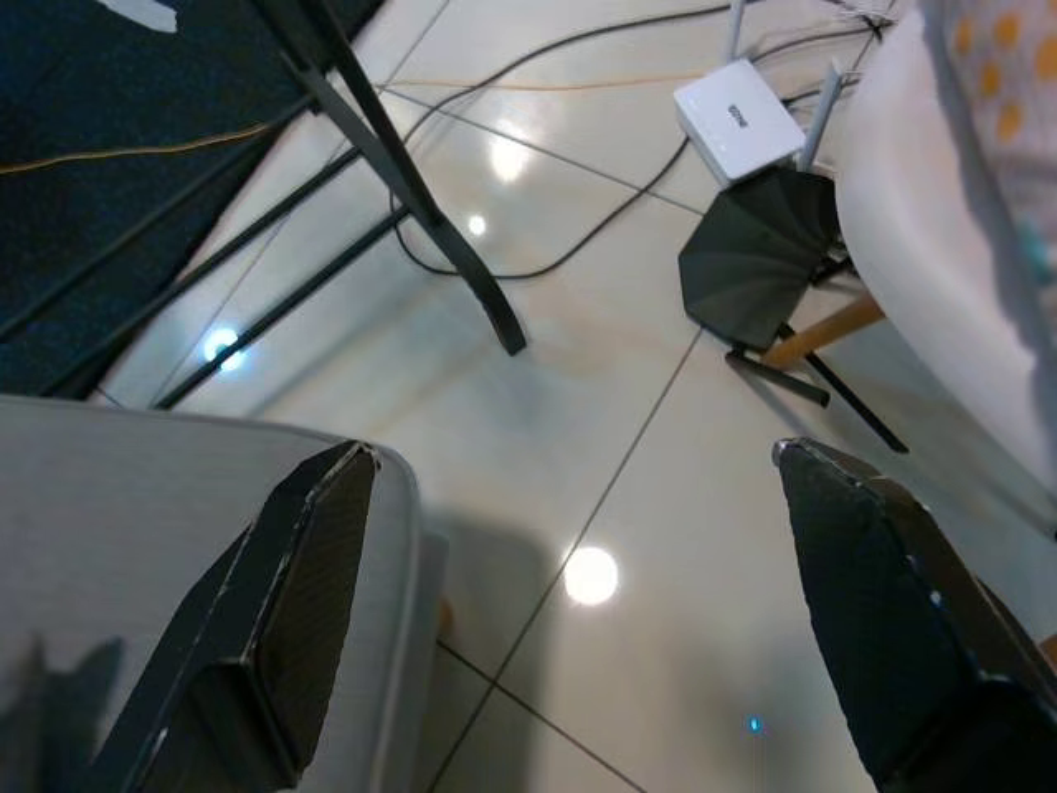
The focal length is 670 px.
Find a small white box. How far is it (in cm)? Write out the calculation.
Location: (739, 124)
Edges: (697, 146), (775, 96)
Span in the image = sqrt((775 - 697)**2 + (146 - 96)**2) = 93 px
Real span ~ 10.5 cm
Distance from the camera = focal length * real span / span in the image = 670 * 10.5 / 93 = 75.6 cm
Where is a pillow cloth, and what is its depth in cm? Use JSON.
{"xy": [1000, 40], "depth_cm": 35.3}
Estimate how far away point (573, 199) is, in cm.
84.3
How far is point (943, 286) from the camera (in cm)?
35.2
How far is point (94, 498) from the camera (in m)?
0.408
